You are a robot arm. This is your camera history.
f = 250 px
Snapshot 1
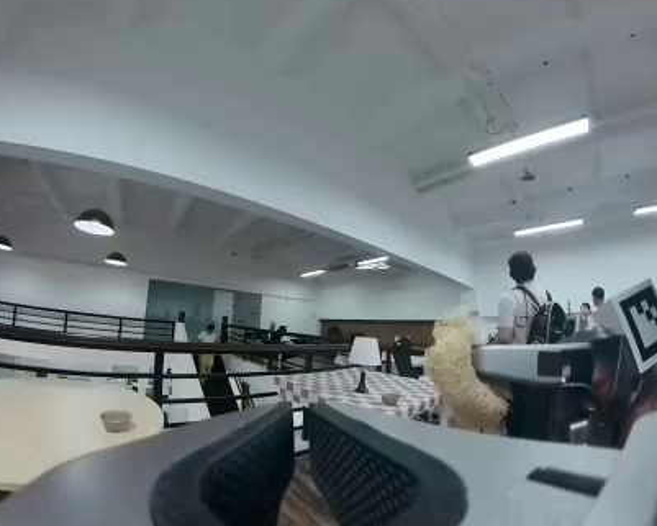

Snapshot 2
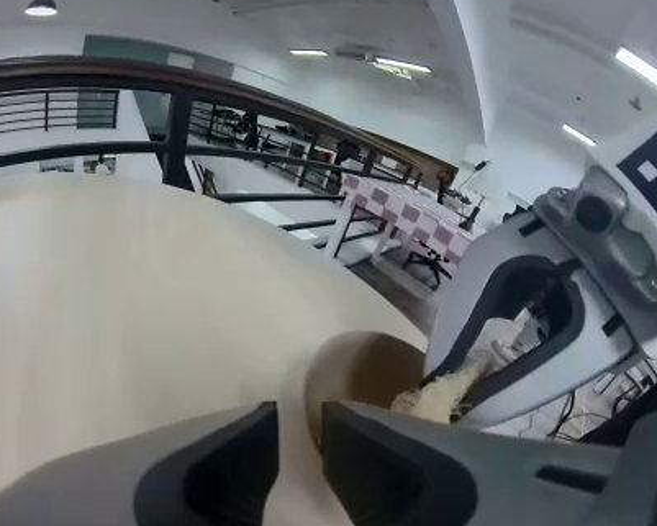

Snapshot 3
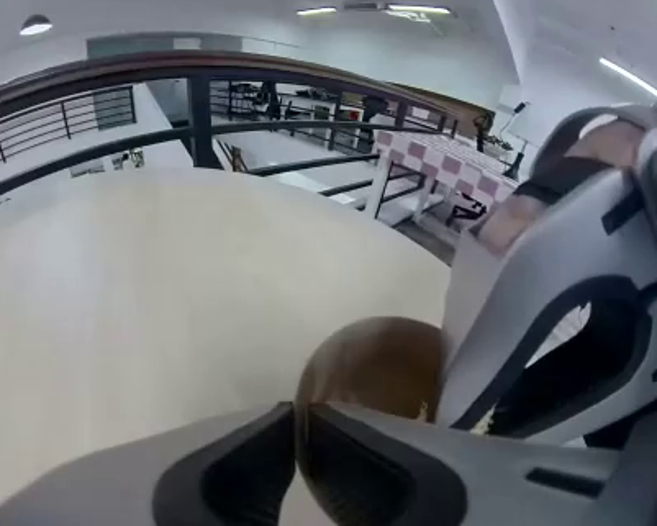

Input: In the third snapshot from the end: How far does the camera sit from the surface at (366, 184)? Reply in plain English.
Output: I'd estimate 10.3 feet.
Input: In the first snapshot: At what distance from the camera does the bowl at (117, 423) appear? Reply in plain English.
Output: 1.9 feet, roughly.
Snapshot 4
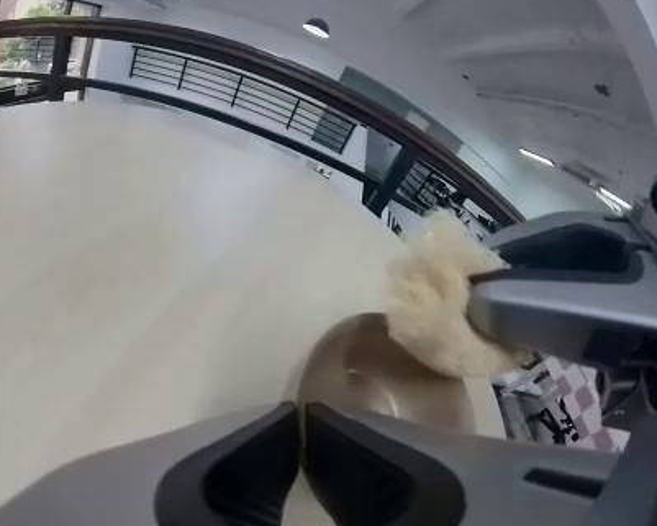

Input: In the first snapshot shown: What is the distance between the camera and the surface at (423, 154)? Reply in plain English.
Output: Roughly 11.5 feet.
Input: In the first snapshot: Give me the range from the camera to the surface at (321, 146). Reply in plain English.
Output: It's about 8.9 feet away.
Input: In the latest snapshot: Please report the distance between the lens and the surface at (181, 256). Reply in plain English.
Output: 0.6 feet or so.
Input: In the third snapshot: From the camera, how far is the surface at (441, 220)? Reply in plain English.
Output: Its depth is about 8.5 feet.
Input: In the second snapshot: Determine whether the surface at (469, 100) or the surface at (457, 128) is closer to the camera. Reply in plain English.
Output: The nearer one is the surface at (469, 100).
